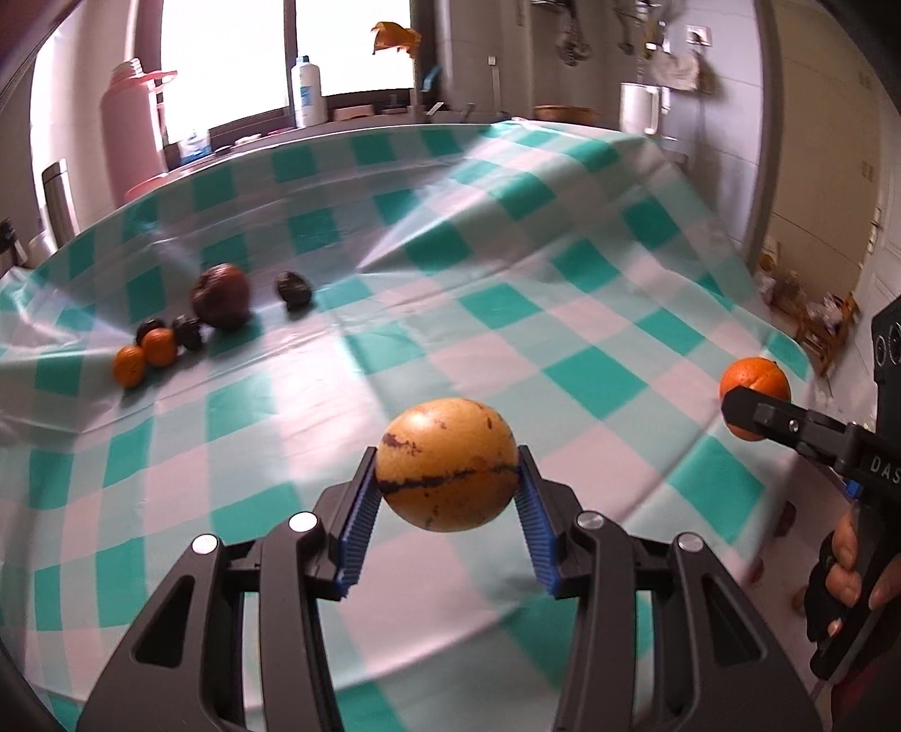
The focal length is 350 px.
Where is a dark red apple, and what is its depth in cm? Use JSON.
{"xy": [219, 297], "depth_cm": 26.3}
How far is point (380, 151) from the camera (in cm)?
41.3
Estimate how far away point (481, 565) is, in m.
0.134
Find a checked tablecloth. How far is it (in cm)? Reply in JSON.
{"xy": [506, 315], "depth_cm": 28.4}
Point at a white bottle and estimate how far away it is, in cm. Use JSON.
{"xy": [306, 92], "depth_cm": 70.6}
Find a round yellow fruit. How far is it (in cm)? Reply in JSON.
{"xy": [445, 459], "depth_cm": 9.2}
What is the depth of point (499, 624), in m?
0.112
